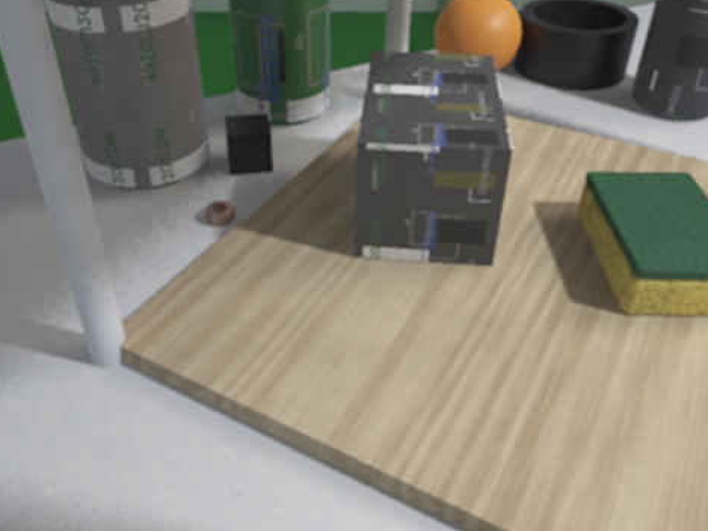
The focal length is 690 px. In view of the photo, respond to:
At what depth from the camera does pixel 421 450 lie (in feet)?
0.917

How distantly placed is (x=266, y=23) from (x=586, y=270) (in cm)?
26.5

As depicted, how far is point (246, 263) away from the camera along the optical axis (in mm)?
370

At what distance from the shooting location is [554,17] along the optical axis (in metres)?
0.617

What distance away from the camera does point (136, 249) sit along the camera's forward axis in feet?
1.294

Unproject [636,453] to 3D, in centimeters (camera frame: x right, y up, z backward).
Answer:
(11.1, -7.4, -28.2)

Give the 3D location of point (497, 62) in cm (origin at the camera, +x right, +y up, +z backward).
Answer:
(11.8, 16.8, -56.6)

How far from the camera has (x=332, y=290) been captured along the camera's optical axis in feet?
1.161

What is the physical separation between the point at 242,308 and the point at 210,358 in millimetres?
35

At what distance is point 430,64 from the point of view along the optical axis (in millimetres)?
405

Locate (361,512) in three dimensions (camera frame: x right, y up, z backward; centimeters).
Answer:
(0.3, -9.4, -27.0)

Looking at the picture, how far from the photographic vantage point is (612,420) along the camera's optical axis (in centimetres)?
29.4

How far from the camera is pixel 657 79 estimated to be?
51.9cm

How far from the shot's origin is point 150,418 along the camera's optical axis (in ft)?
0.987
